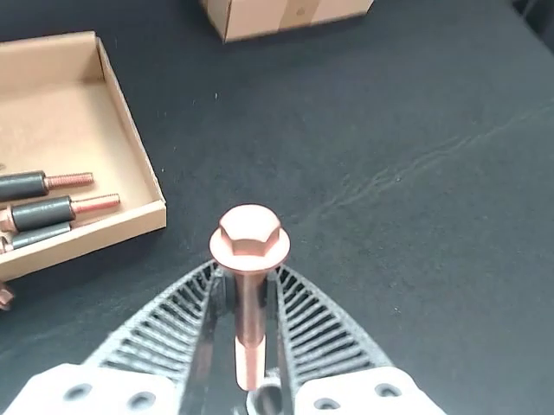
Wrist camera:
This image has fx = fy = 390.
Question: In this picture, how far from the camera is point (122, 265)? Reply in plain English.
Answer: Measured from the camera, point (122, 265) is 270 millimetres away.

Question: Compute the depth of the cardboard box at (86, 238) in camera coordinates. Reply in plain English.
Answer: From the look of it, the cardboard box at (86, 238) is 244 millimetres from the camera.

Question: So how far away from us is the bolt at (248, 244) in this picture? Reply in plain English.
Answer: The depth of the bolt at (248, 244) is 105 millimetres.

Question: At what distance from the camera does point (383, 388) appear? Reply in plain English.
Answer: Seen from the camera, point (383, 388) lies at a depth of 74 millimetres.

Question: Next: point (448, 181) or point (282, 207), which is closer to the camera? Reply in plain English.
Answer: Between point (448, 181) and point (282, 207), the one more in the foreground is point (282, 207).

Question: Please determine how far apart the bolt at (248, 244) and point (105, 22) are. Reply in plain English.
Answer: The distance of the bolt at (248, 244) from point (105, 22) is about 314 millimetres.

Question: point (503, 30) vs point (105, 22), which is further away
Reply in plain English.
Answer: In terms of distance to the camera, between point (503, 30) and point (105, 22) the larger belongs to point (503, 30).

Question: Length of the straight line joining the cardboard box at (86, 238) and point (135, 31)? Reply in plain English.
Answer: The real-world distance between the cardboard box at (86, 238) and point (135, 31) is approximately 197 millimetres.

